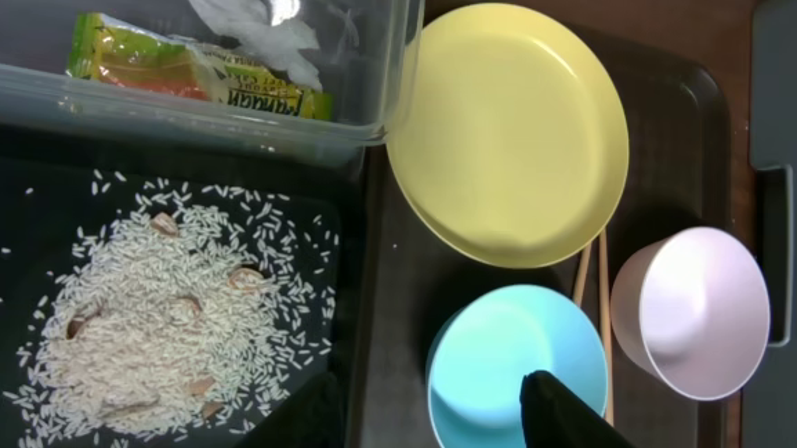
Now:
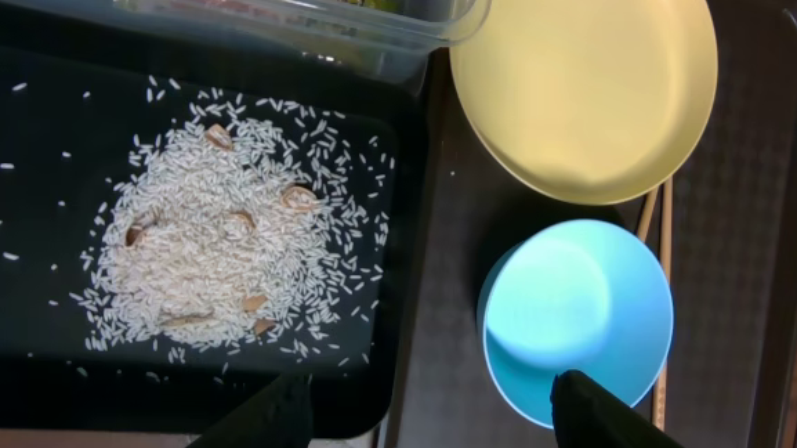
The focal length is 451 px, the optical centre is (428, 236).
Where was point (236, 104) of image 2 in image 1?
[182, 192]
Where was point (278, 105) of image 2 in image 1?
[223, 191]
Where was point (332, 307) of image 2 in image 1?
[281, 384]
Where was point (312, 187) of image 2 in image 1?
[259, 267]
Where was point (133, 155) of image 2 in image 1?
[76, 247]
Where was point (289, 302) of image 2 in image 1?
[238, 382]
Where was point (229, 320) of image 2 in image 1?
[176, 405]
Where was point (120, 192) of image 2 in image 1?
[62, 285]
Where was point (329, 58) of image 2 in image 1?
[271, 148]
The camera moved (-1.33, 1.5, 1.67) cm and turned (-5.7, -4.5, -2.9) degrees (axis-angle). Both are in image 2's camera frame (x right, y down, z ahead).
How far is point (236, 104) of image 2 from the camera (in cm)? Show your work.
In image 1: (182, 192)
Lens distortion: small
Without the rotation = (182, 192) rotated by (5.7, 4.5, 2.9) degrees = (226, 137)
Parallax in y = 137 − 104 = 33 px
Pixels from centre = 137 − 236 = -99 px
Depth = (focal length × move down − pixels from centre × move ahead) ÷ parallax = (451 × 1.5 − (-99) × 1.67) ÷ 33 = (676.5 − (-165.33)) ÷ 33 = 841.83 ÷ 33 = 25.5 cm
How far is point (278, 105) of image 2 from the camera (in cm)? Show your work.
In image 1: (223, 191)
Lens distortion: small
Without the rotation = (223, 191) rotated by (5.7, 4.5, 2.9) degrees = (265, 138)
Parallax in y = 138 − 105 = 33 px
Pixels from centre = 138 − 236 = -98 px
Depth = (focal length × move down − pixels from centre × move ahead) ÷ parallax = (451 × 1.5 − (-98) × 1.67) ÷ 33 = (676.5 − (-163.66)) ÷ 33 = 840.16 ÷ 33 = 25.5 cm
